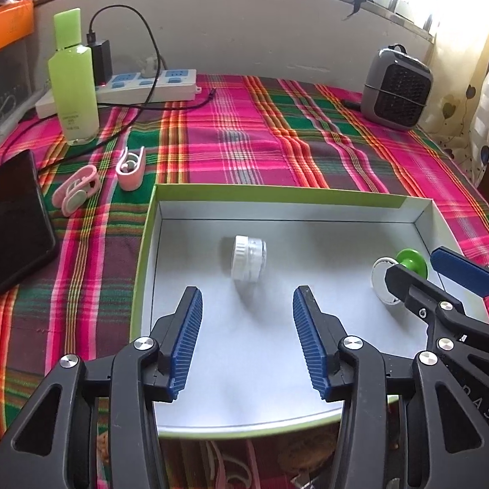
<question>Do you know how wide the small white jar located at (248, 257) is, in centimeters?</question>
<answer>2.0 cm.</answer>
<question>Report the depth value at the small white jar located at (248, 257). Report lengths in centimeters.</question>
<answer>15.1 cm.</answer>
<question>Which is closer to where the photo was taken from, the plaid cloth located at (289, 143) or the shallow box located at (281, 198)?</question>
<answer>The shallow box.</answer>
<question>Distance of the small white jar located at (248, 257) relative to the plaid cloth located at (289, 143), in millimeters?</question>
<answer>168 mm.</answer>
